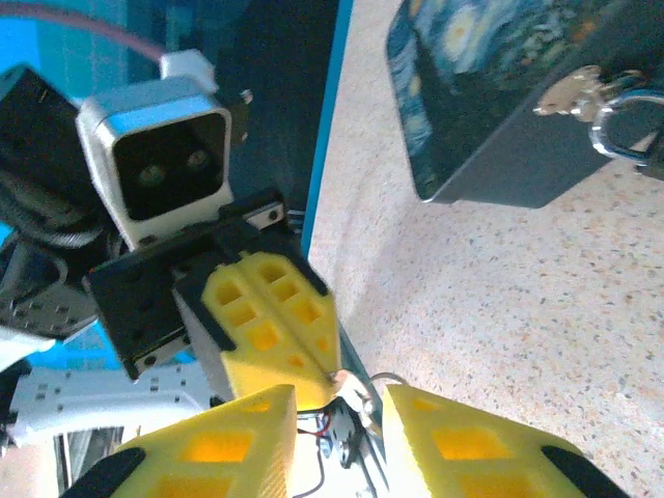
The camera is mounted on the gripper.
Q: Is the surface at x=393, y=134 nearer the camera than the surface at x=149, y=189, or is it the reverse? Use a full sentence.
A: When the surface at x=393, y=134 and the surface at x=149, y=189 are compared by distance to the camera, the closer is the surface at x=149, y=189.
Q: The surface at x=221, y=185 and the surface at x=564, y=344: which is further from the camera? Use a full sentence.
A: Of the pair the surface at x=221, y=185 and the surface at x=564, y=344, the one farther out is the surface at x=564, y=344.
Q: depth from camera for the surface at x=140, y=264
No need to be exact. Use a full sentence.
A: The estimated depth of the surface at x=140, y=264 from the camera is 16 cm.
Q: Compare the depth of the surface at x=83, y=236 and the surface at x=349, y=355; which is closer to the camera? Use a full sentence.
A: Looking at the surface at x=83, y=236 and the surface at x=349, y=355, what sits nearer the lens is the surface at x=83, y=236.
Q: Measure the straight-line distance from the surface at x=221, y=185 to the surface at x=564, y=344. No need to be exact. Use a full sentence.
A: Taking depth into account, the surface at x=221, y=185 and the surface at x=564, y=344 are 19 cm apart.
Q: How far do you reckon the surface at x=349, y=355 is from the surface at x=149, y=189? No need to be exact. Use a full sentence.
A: A straight line from the surface at x=349, y=355 to the surface at x=149, y=189 would be 36 cm long.
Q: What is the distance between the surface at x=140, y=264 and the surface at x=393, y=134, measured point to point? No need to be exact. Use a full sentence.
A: The direct distance between the surface at x=140, y=264 and the surface at x=393, y=134 works out to 31 cm.
